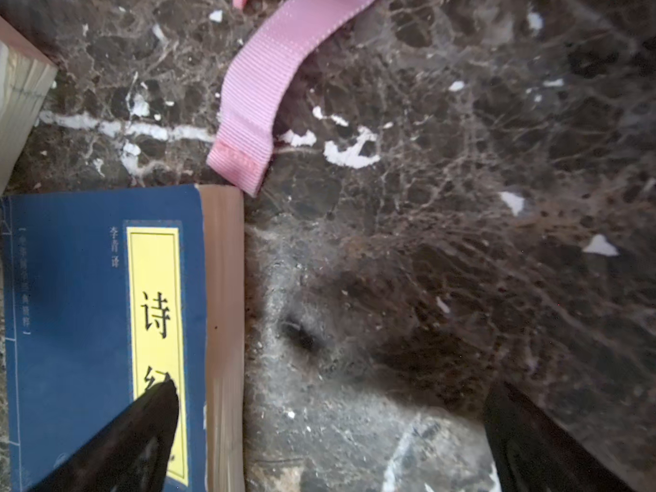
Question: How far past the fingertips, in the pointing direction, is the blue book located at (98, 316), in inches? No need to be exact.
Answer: 2

